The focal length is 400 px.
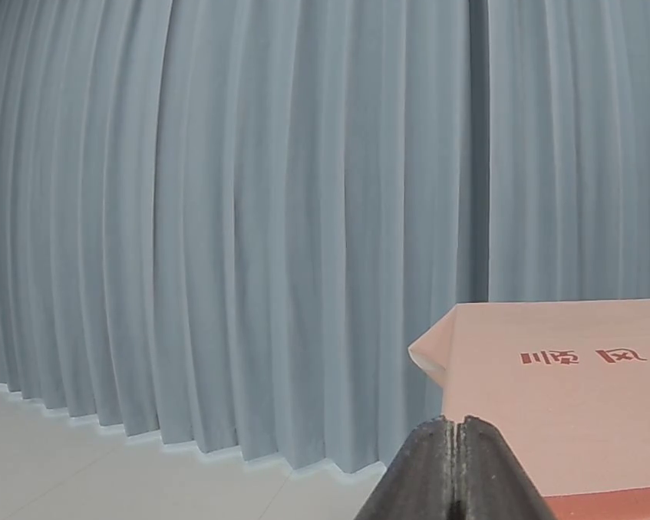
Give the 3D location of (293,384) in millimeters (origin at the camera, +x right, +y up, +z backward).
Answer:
(-118, -430, -1402)

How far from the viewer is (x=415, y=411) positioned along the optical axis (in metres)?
1.260

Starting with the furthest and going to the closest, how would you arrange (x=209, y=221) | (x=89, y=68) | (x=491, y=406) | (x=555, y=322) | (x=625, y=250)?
(x=89, y=68)
(x=209, y=221)
(x=625, y=250)
(x=555, y=322)
(x=491, y=406)

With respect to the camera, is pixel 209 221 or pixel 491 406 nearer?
pixel 491 406

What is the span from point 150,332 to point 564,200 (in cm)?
155.3

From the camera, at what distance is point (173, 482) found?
1.387 meters

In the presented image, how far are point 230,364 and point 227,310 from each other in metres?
0.206

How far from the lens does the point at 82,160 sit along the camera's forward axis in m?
1.631

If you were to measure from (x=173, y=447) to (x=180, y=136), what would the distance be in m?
1.235

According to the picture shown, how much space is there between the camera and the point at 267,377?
1475 millimetres

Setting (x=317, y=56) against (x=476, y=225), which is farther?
(x=317, y=56)

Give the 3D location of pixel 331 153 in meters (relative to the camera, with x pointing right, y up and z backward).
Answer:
(0.015, 0.345, -1.290)

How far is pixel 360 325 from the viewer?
51.83 inches

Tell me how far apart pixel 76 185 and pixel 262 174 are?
908 millimetres

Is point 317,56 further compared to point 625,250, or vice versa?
point 317,56

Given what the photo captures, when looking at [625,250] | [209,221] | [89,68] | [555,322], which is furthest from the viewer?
[89,68]

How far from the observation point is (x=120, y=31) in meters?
1.534

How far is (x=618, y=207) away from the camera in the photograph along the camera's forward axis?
3.233 ft

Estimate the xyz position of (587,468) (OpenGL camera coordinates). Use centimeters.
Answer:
(15.3, -13.7, -19.9)

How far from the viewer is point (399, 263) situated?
3.974 feet

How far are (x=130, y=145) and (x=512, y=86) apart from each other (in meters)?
1.431

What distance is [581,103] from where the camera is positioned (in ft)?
3.417

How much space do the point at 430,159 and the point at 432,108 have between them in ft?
0.534
